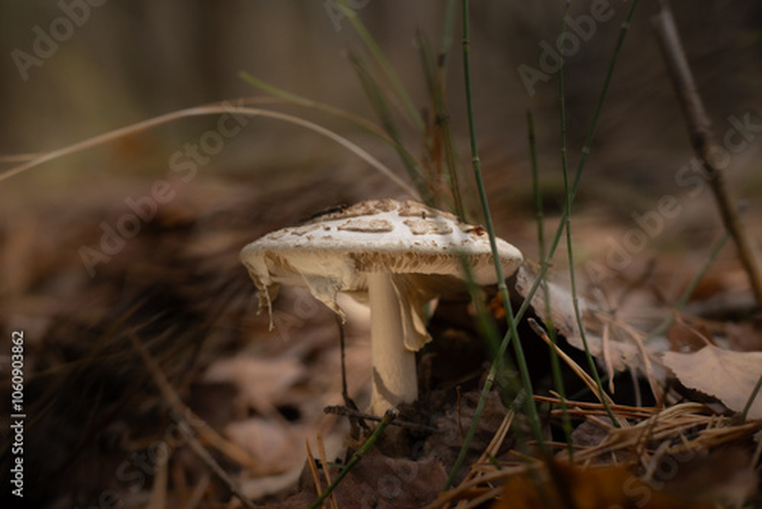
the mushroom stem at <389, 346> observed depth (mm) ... 171
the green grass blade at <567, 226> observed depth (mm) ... 125
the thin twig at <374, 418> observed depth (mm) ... 147
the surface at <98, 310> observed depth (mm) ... 208
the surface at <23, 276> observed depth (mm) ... 225
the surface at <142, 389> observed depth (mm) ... 197
